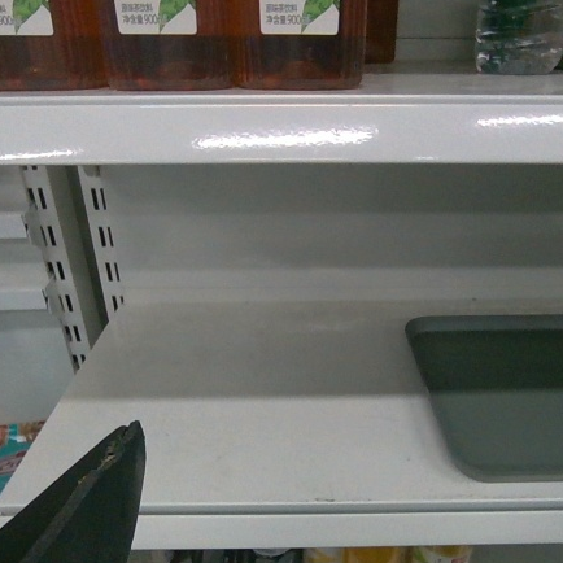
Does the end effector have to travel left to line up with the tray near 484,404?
No.
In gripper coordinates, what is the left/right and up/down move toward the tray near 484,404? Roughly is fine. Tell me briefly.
Go 16 cm to the right and 26 cm down.
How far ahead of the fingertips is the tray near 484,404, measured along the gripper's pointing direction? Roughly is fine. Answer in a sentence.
The remaining forward travel before the fingers are even with the tray near 484,404 is 32 cm.
